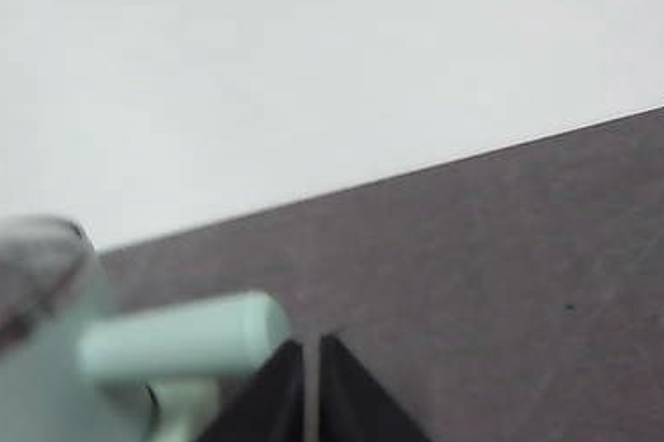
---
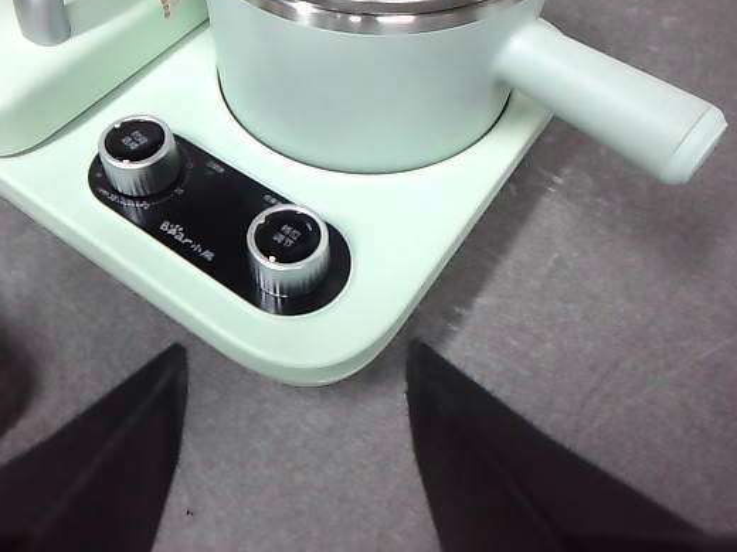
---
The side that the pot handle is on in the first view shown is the left.
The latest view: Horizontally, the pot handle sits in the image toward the right.
